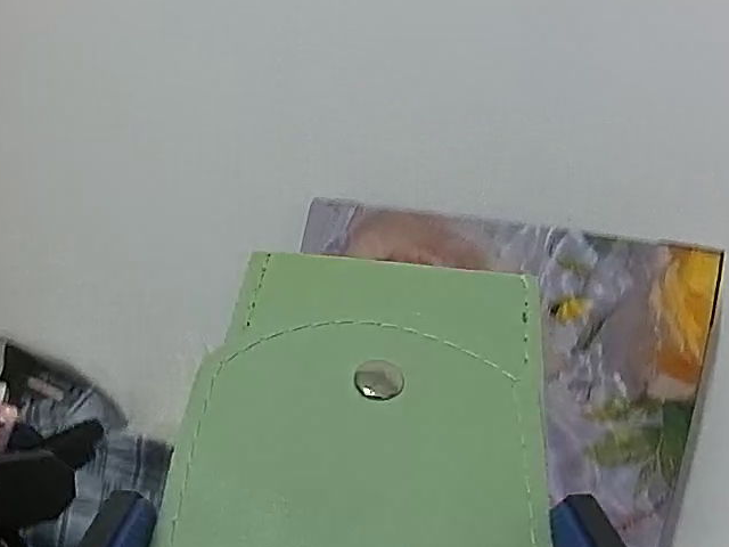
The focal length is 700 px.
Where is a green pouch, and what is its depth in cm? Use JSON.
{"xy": [337, 528], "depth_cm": 11.5}
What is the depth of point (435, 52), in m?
0.481
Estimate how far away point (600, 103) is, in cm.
43.1
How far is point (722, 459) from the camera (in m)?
0.431
